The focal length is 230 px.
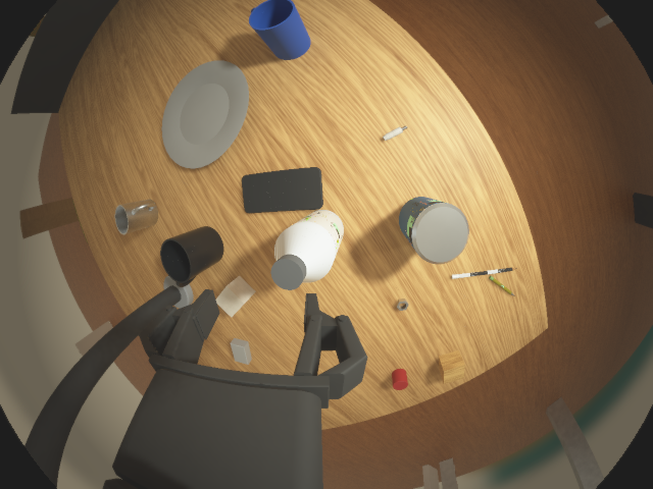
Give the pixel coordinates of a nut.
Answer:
(403, 307)

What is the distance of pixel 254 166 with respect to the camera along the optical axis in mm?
359

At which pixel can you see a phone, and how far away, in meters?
[283,191], 0.355 meters

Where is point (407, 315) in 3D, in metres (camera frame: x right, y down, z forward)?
(0.151, 0.132, 0.389)

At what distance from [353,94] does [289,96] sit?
106 millimetres

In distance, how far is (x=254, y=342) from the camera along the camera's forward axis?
1.540 ft

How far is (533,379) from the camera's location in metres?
1.101

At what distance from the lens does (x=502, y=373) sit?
1.121 metres

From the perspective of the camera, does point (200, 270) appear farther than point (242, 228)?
No

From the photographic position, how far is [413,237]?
0.802 feet

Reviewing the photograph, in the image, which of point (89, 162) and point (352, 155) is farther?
point (89, 162)

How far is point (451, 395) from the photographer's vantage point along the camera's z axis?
4.041 feet

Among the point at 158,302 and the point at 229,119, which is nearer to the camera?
the point at 229,119

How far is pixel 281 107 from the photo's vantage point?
1.064 ft

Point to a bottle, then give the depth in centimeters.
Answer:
[307, 249], 21.8 centimeters

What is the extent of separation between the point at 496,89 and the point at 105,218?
170.5 centimetres

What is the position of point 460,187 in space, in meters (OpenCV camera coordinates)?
(0.217, -0.092, 0.314)

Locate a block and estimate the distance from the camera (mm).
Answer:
[235, 295], 379 mm

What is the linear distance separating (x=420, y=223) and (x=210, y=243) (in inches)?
13.53

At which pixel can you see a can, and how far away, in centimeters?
(434, 229), 23.6 centimeters

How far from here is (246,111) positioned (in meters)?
0.319

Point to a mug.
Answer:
(198,251)

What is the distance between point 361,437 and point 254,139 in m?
2.312
